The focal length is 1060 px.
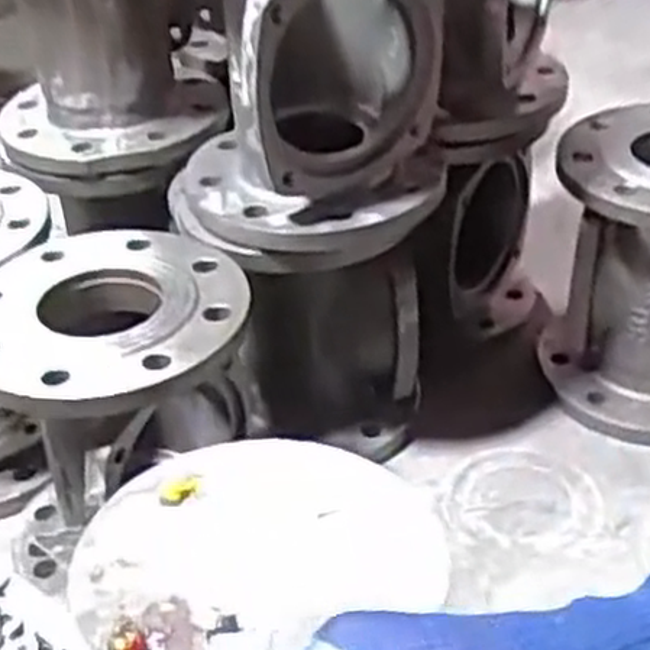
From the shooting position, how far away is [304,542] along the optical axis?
19.33 inches

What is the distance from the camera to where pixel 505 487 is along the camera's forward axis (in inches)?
34.26

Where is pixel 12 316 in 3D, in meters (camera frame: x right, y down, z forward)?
(-0.204, -0.006, 0.688)

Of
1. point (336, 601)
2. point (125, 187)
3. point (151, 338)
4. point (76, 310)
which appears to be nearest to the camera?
point (336, 601)

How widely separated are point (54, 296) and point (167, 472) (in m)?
0.24

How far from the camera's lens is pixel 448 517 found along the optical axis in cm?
83.9

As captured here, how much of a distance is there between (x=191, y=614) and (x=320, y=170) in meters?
0.37

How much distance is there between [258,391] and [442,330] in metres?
0.19

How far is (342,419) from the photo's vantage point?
888 millimetres

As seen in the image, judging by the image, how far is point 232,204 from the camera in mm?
764

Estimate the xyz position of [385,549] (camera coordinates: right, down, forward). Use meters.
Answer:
(0.028, 0.104, 0.493)

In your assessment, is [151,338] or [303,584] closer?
[303,584]

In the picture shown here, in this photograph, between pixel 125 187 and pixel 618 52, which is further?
pixel 618 52

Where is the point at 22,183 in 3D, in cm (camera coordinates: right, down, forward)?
(-24.0, -11.3, 83.9)

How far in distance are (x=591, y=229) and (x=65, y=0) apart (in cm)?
46.0

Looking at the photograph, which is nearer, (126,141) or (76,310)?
(76,310)

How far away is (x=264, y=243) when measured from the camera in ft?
2.45

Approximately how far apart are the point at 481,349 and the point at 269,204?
0.33m

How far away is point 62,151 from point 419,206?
297 mm

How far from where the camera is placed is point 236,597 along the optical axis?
0.46 metres

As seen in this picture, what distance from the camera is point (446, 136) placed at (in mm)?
861

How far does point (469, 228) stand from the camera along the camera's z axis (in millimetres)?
967

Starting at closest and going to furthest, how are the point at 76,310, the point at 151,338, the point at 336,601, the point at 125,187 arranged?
the point at 336,601
the point at 151,338
the point at 76,310
the point at 125,187
